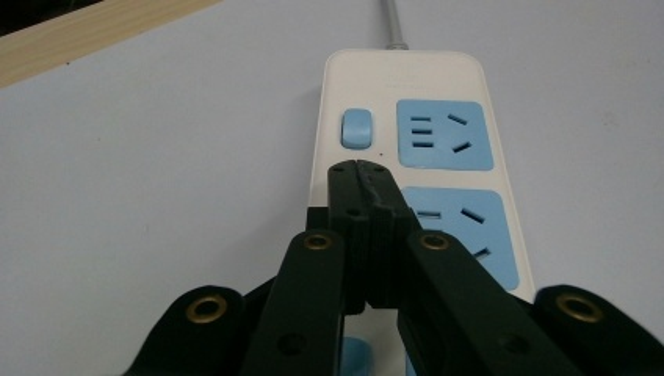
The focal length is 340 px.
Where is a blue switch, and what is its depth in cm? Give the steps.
Position in the image: (356, 121)
Edges: (342, 129), (371, 129)
Span in pixels = 371 - 342 = 29 px
Actual span ≈ 1.1 cm
Distance from the camera = focal length · actual span / span in pixels = 340 · 1.1 / 29 = 12.9 cm
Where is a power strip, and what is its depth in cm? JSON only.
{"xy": [406, 119], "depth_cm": 13.5}
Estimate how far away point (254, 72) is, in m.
0.196
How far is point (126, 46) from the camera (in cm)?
21.2
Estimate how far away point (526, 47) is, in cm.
20.0
